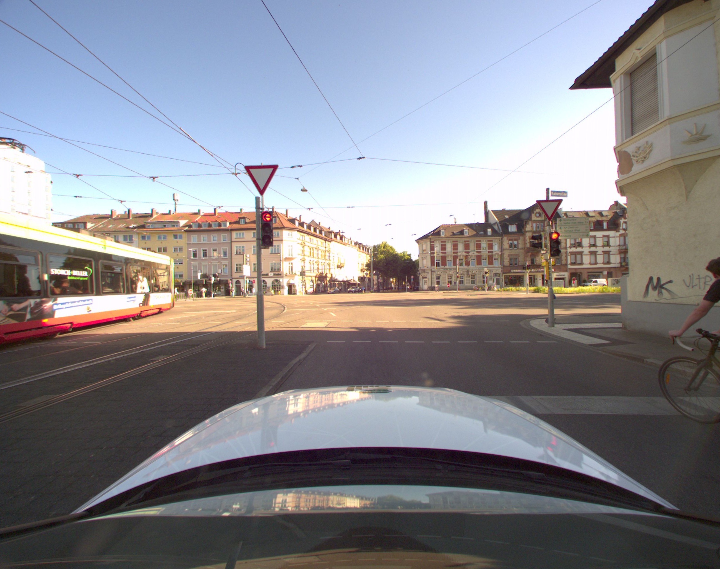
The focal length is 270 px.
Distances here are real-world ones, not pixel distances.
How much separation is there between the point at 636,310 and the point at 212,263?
65.2 meters

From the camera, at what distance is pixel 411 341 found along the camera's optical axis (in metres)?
7.04

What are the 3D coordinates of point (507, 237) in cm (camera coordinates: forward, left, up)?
(5725, -3030, 946)

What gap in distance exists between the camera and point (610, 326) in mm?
8181

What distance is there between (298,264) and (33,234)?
53.5 meters

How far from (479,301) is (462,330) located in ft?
43.8

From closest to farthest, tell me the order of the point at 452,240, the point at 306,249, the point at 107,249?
1. the point at 107,249
2. the point at 452,240
3. the point at 306,249

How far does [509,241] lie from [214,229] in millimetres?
63291

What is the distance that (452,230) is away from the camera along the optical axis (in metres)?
59.8

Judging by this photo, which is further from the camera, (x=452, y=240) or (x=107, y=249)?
(x=452, y=240)

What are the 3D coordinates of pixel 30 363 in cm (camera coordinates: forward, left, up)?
(525, 652, -155)

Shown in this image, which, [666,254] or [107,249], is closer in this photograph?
[666,254]

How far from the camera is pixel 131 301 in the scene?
37.7 feet

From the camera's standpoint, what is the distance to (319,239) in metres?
70.3

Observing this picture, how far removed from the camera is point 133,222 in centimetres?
6175

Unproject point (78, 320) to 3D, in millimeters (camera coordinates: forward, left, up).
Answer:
(8553, 9104, -1181)

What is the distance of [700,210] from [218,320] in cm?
1524

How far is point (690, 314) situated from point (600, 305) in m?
16.6

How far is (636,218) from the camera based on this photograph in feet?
23.9

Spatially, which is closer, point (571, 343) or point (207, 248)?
point (571, 343)

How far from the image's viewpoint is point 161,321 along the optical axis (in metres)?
11.7

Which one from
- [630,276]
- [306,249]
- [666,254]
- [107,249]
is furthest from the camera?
[306,249]

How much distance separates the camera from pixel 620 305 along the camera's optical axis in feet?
25.3
